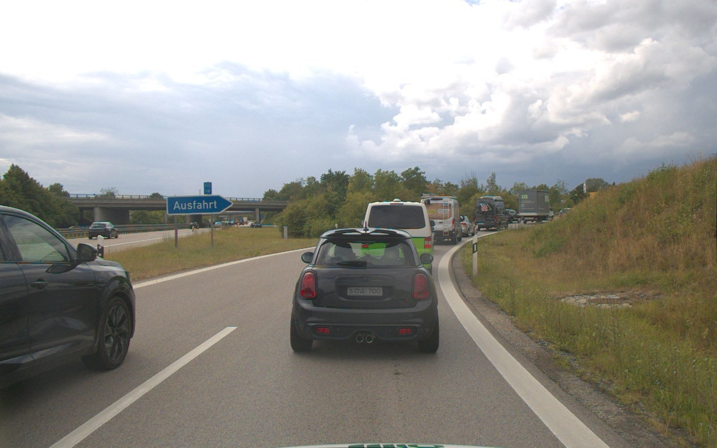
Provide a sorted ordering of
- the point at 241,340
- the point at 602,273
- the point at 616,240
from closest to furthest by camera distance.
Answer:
the point at 241,340 → the point at 602,273 → the point at 616,240

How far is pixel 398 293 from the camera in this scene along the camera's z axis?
6.67 m

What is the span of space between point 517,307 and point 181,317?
566cm

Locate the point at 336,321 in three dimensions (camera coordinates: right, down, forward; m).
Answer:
(-0.31, 1.07, 6.65)

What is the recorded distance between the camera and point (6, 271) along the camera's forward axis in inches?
179

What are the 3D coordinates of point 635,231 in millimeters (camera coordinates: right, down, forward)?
(7786, 302, 17296)

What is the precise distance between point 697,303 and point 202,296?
884 cm

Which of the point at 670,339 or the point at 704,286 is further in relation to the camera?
the point at 704,286

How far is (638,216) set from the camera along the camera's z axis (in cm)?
1793

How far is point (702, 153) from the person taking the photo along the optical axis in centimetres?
1905

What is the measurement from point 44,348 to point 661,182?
20.1 metres

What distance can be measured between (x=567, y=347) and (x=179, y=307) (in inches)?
257

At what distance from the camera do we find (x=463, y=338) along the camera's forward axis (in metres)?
7.92

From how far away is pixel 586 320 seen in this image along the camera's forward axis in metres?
8.92

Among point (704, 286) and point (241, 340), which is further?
point (704, 286)

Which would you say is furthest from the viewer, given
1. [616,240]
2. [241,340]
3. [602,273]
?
[616,240]

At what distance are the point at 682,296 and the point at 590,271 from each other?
16.6 ft

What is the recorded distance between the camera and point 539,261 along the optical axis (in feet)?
68.0

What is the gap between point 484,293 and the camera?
43.3 feet

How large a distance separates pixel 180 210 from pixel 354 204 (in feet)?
107

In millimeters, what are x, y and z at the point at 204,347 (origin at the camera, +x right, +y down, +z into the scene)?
(-1929, 1465, 7269)

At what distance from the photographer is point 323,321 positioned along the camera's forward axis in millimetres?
6618

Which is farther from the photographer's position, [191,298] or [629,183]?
[629,183]
